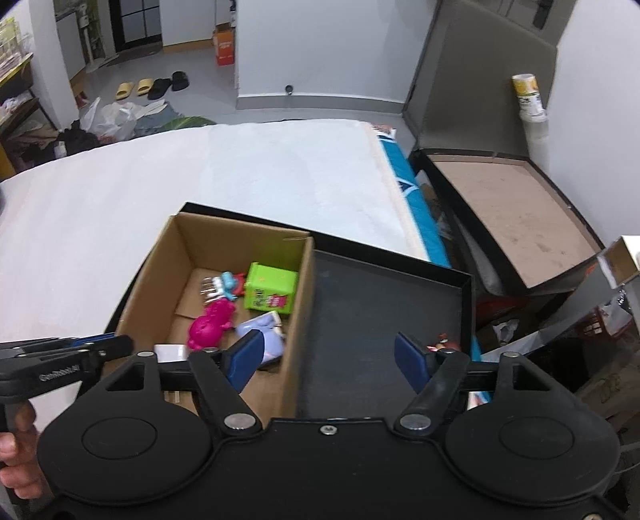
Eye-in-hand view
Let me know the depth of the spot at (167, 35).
I'd estimate 1.693 m.
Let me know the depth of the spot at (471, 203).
I'd estimate 0.531 m.
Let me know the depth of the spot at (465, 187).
I'd estimate 0.558 m.
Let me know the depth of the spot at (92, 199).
I'd estimate 0.409 m.
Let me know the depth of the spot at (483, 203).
I'd estimate 0.539 m.
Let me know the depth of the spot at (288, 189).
I'd estimate 0.461 m.
